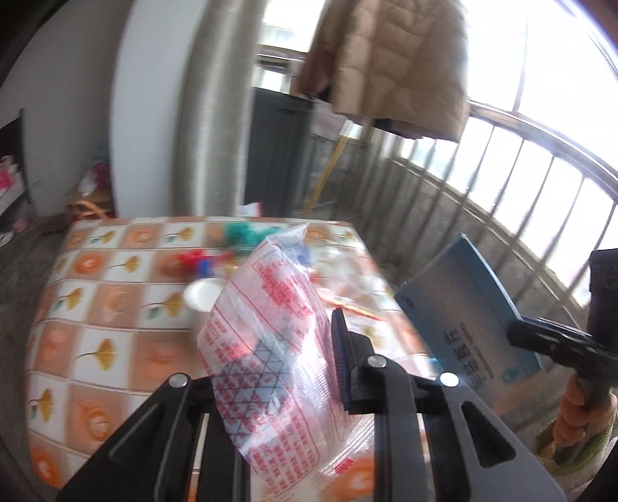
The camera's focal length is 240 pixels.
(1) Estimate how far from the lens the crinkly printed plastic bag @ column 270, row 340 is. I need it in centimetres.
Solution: 6.4 centimeters
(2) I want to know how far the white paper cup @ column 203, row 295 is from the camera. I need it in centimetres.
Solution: 24.3 centimeters
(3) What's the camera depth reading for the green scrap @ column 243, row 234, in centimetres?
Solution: 41.8 centimeters
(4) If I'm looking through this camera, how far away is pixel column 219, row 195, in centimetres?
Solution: 84.7 centimeters
